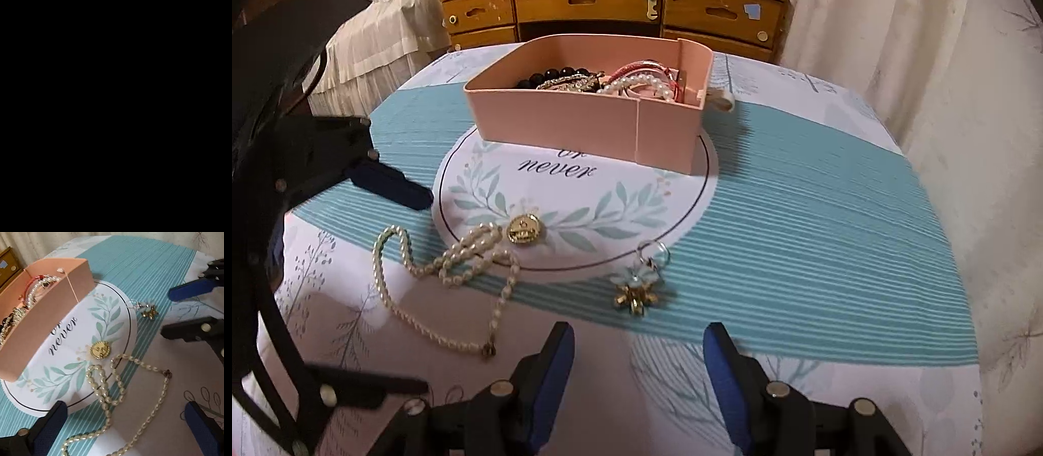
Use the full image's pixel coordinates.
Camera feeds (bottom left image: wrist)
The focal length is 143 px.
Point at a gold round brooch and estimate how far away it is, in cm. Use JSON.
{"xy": [100, 350], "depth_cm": 13.6}
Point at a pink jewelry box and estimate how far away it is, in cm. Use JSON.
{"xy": [37, 326], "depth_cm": 13.3}
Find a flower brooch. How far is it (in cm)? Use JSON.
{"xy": [147, 309], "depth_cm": 15.6}
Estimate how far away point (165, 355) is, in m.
0.134
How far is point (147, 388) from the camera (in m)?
0.123
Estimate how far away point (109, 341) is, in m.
0.145
